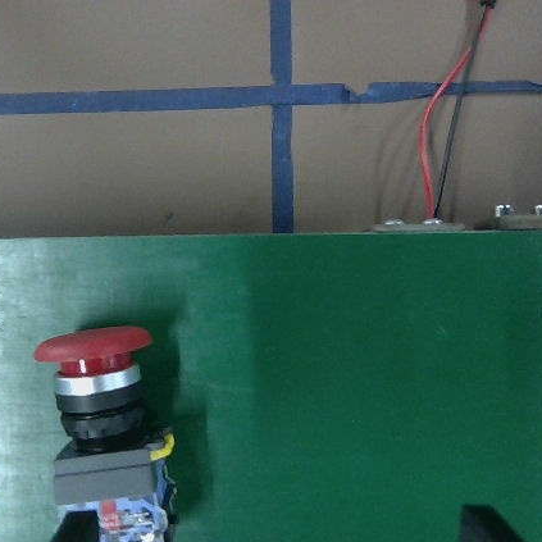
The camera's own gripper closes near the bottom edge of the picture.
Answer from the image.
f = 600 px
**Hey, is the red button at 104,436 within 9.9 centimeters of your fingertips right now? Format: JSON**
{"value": true}

